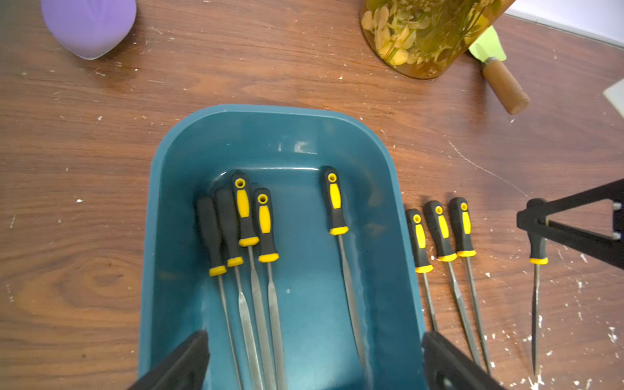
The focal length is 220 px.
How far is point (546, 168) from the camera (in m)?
0.321
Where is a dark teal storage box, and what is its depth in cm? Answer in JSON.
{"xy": [278, 142], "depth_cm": 18.8}
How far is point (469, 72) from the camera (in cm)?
32.7
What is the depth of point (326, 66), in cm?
26.6
